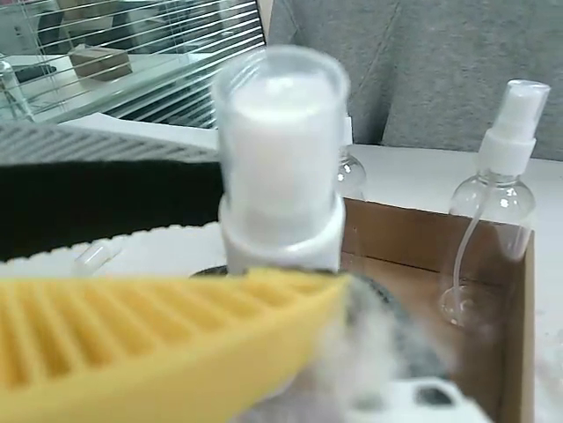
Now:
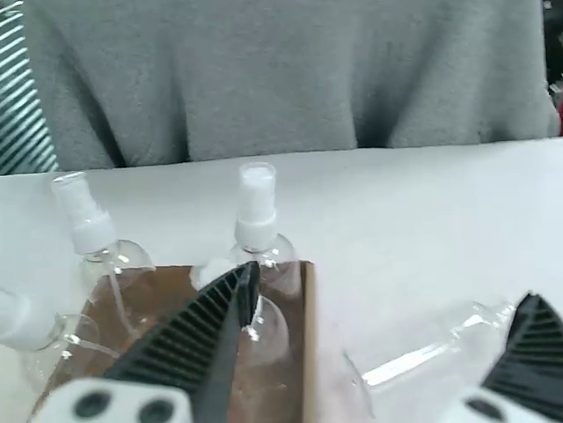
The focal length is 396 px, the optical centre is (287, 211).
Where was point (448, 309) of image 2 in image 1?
out of view
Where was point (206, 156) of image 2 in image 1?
[400, 143]
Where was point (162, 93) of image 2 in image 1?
[380, 72]
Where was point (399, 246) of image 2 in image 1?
out of view
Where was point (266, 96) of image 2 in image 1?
[486, 87]
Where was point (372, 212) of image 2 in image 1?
out of view
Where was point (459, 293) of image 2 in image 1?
out of view
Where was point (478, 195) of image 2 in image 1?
out of view
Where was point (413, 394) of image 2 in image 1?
out of view
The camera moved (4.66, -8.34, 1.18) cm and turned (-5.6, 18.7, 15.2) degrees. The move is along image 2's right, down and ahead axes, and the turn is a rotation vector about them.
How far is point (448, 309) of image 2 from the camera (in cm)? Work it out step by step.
Same point in image 1: out of view, so can't triangulate
Depth by eye ≈ 32.1 cm
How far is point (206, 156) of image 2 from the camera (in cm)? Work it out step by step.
Same point in image 1: (400, 143)
Lens distortion: small
With the camera's turn undone = (400, 143) rotated by (5.6, -18.7, -15.2) degrees = (244, 95)
Parallax in y = 95 - 156 = -61 px
Pixels from centre = 95 - 211 = -116 px
Depth = (focal length * move down - pixels from centre * move ahead) / parallax = (396 * (-8.34) - (-116) * 1.18) / (-61) = (-3302.64 - (-136.88)) / (-61) = -3165.76 / (-61) = 51.9 cm
